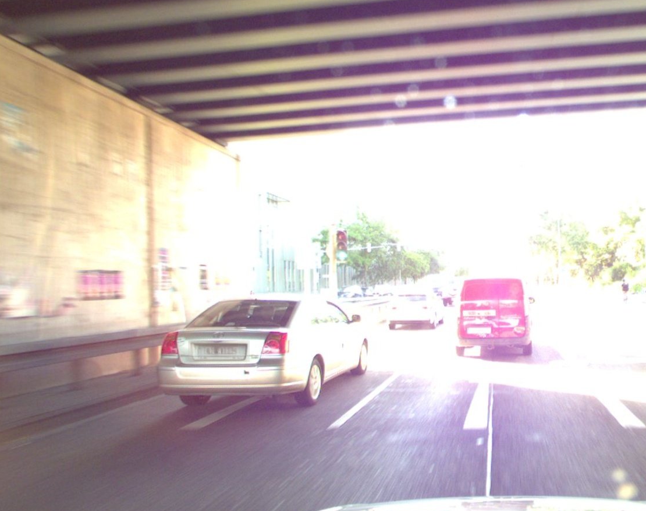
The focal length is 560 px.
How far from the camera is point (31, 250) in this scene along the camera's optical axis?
30.7ft

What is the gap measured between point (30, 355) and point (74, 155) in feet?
11.2

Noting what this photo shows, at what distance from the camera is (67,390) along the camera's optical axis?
9.17 metres

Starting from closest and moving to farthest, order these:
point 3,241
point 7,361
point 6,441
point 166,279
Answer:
1. point 6,441
2. point 7,361
3. point 3,241
4. point 166,279

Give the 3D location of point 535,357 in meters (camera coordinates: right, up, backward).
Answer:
(4.48, -2.12, -11.13)

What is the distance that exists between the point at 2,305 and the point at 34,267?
76 centimetres

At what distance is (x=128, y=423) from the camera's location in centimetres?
727

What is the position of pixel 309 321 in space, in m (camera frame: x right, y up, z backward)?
(-0.08, -0.95, -8.59)

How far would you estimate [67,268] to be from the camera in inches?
392

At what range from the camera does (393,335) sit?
58.1 feet

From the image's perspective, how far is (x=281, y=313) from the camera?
7483 mm

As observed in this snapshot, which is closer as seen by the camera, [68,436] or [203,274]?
[68,436]

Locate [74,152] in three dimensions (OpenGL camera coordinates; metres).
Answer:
(-3.50, 1.51, -10.25)

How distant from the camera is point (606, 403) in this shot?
6.39 m

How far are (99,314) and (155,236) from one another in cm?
205

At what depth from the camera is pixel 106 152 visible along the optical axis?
430 inches

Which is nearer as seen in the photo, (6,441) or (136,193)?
(6,441)

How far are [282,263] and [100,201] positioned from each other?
6102 cm

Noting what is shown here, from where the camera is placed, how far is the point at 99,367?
10.4 m

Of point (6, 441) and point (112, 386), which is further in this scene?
point (112, 386)

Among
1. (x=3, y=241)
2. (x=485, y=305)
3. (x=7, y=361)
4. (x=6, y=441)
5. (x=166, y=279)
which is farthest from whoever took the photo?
(x=166, y=279)

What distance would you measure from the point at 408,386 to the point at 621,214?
72919 mm

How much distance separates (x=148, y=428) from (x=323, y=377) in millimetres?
2227
